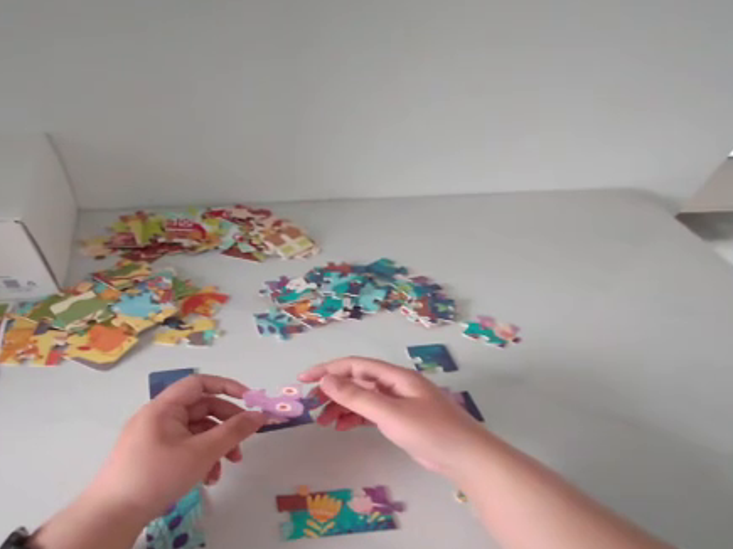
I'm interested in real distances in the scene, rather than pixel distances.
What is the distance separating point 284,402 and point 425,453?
11.4 centimetres

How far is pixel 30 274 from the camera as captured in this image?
0.548 meters

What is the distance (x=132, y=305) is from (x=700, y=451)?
57.5cm

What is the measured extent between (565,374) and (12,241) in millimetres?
606

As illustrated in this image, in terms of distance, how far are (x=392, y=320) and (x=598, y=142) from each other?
53.4cm

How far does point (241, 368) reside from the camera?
505 millimetres

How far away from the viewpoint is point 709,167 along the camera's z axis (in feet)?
3.074

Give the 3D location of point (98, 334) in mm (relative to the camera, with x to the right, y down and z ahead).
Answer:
(-275, 78, 514)

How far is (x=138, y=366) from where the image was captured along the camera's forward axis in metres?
0.492

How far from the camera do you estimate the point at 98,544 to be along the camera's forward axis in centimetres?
25.9

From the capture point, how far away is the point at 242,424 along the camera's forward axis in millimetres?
347

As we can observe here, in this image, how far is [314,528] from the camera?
14.10 inches

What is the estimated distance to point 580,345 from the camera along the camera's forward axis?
23.28 inches

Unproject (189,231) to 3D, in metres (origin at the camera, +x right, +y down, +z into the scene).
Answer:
(-0.224, -0.069, 0.681)

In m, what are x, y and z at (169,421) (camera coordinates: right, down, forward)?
(-0.134, 0.130, 0.330)

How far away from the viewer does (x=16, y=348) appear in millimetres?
486

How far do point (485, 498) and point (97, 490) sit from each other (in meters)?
0.254
